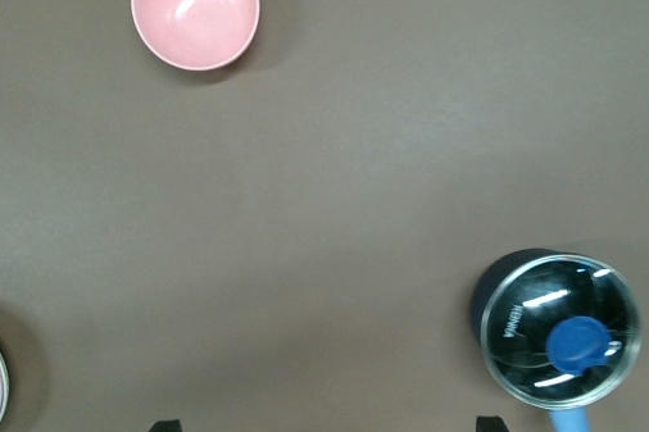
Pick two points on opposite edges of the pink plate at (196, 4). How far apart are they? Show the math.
Physical size ≈ 13.5 cm
Opposite edges: (131, 3), (258, 3)
Size in the image = 258 − 131 = 127 px
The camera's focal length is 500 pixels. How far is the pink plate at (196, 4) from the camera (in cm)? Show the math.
Depth = focal length × physical size / size in the image = 500 × 13.5 / 127 = 53.1 cm
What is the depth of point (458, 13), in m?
0.576
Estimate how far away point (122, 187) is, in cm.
60.0
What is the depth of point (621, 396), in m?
0.628
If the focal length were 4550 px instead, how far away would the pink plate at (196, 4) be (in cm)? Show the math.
Depth = focal length × physical size / size in the image = 4550 × 13.5 / 127 = 483.7 cm
